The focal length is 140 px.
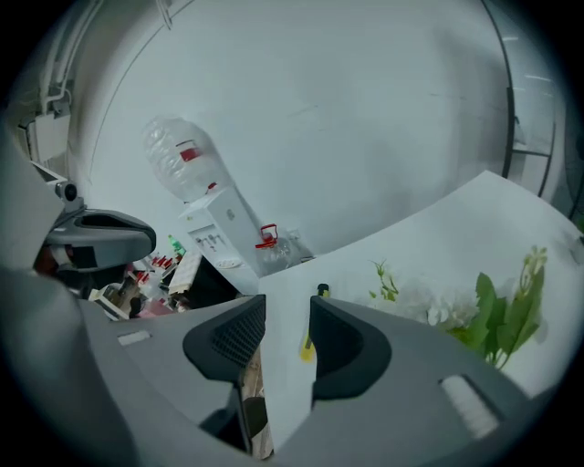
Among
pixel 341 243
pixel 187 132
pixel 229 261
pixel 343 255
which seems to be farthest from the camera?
pixel 341 243

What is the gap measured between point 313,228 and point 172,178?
0.87m

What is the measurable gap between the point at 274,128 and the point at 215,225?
56.2cm

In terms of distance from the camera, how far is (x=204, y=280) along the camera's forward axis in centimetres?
94.0

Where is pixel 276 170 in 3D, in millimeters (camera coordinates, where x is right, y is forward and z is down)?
(-79, 715, -335)

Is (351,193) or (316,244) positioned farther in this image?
(316,244)

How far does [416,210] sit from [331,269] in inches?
37.79

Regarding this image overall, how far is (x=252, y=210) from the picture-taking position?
889mm

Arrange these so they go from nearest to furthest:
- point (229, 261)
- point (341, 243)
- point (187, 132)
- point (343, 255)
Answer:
point (343, 255)
point (187, 132)
point (229, 261)
point (341, 243)

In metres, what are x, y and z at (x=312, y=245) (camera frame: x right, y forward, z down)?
(0.160, 1.037, 0.111)

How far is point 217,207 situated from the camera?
637mm

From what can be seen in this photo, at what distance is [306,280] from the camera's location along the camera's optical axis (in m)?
0.22

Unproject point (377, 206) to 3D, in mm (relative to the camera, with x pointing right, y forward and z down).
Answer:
(537, 777, -155)

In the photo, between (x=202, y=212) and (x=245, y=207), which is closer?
(x=202, y=212)

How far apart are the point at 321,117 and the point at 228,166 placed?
1.845 feet

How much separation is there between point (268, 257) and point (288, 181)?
0.47 metres

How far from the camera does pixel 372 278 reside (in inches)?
6.84

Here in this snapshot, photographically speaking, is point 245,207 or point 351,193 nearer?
point 351,193

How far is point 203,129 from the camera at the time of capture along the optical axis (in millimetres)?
585

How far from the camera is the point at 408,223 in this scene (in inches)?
8.69

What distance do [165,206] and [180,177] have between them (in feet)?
1.68

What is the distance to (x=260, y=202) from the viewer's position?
847mm

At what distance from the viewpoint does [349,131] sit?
551 millimetres
